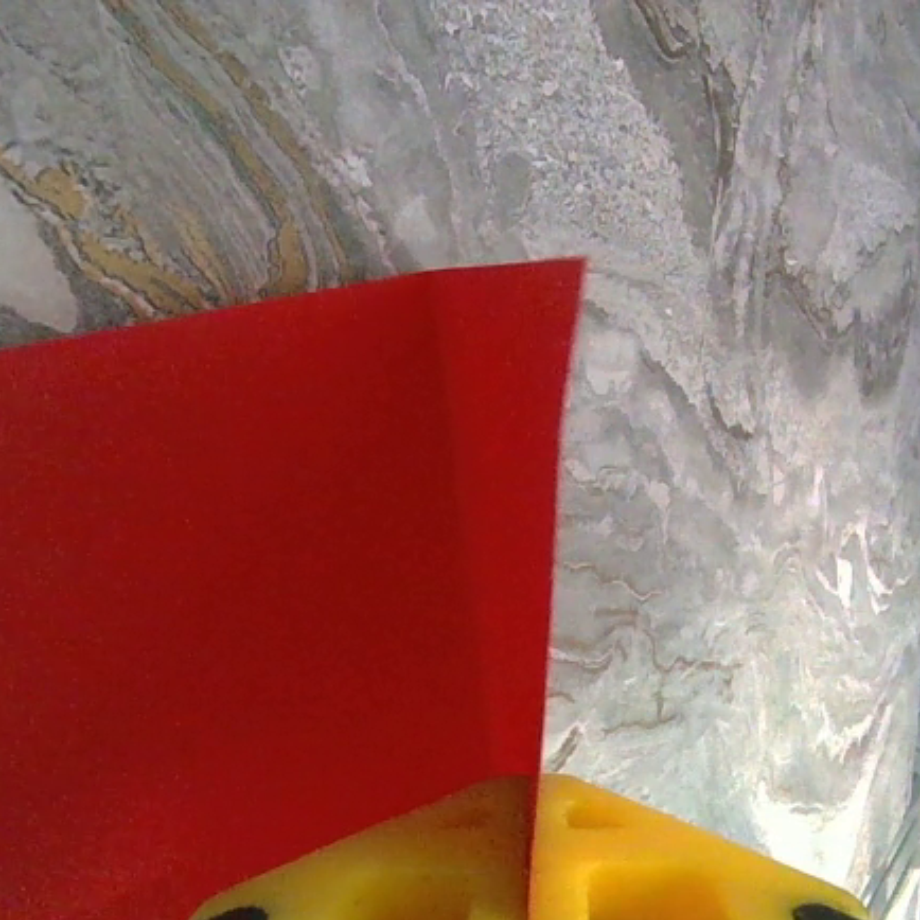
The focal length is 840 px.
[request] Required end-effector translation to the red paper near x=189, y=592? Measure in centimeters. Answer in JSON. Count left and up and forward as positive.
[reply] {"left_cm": 4.3, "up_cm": 1.6, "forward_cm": 2.2}
